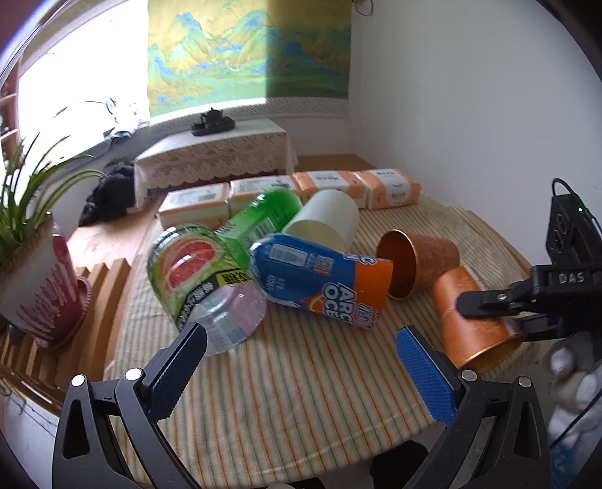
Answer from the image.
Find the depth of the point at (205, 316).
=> 15.1 cm
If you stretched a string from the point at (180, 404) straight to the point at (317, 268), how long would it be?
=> 16.8 cm
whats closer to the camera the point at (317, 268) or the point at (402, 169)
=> the point at (317, 268)
